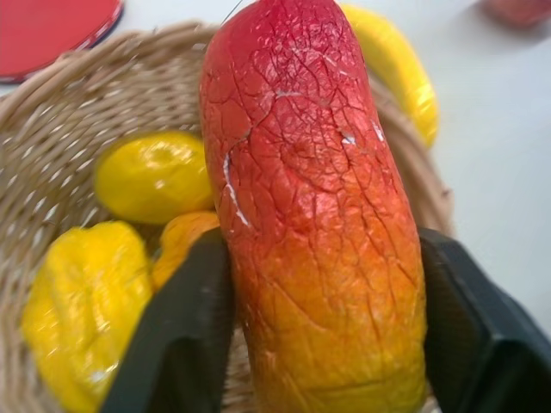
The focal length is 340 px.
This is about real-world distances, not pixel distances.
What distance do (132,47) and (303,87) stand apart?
13.5 centimetres

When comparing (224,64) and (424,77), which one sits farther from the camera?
(424,77)

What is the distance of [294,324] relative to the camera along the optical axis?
0.211 feet

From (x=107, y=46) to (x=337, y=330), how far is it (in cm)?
17.3

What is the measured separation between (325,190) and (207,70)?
0.155 feet

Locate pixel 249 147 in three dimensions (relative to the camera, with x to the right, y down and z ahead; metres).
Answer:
(-0.005, -0.013, 0.074)

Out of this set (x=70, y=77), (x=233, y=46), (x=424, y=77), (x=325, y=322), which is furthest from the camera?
(x=424, y=77)

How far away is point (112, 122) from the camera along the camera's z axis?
0.196 m

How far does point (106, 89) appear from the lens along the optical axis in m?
0.182

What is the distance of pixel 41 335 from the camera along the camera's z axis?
5.37 inches

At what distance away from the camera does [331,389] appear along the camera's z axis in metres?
0.061

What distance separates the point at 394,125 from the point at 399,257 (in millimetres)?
79

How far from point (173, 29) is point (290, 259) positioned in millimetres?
152

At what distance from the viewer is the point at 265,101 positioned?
75mm

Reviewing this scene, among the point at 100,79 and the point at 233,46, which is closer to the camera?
the point at 233,46

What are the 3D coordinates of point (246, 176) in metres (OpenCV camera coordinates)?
(-0.006, -0.007, 0.073)

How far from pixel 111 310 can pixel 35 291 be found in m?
0.046

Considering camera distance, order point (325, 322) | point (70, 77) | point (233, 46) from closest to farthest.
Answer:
1. point (325, 322)
2. point (233, 46)
3. point (70, 77)

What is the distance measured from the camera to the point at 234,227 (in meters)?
0.073

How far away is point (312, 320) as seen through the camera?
6.3 cm

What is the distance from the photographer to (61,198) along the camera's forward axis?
0.621 feet

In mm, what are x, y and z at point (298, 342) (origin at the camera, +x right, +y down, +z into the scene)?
(5, 25, 64)

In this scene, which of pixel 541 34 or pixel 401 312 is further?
pixel 541 34
